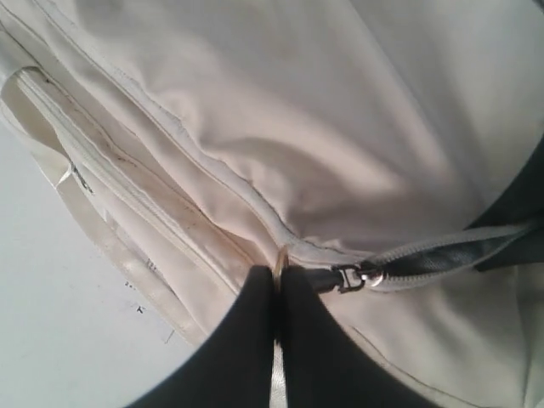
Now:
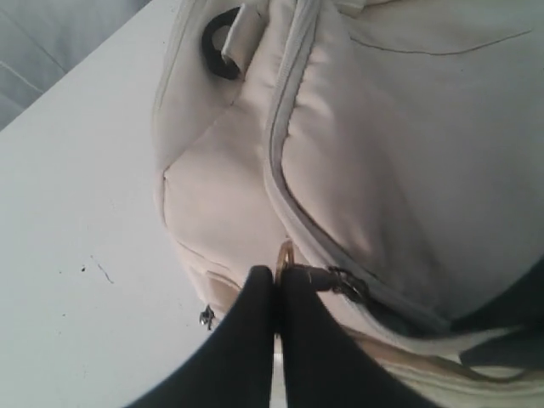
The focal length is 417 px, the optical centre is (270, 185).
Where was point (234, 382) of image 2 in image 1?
on the gripper
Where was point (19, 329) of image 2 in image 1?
out of view
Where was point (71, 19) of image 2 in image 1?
out of view
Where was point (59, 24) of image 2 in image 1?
out of view
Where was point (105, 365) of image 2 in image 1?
out of view
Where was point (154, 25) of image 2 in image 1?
out of view
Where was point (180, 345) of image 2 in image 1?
[62, 310]
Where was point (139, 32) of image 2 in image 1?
out of view
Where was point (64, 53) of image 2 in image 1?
out of view
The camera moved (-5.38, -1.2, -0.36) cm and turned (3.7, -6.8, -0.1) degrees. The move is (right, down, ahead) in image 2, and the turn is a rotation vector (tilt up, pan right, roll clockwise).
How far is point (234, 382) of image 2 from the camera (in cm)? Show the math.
Same point in image 1: it moves with the camera, so can't triangulate
Depth by eye ≈ 6.5 cm
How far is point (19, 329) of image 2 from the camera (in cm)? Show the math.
Same point in image 1: out of view, so can't triangulate
Depth by eye ≈ 41.9 cm
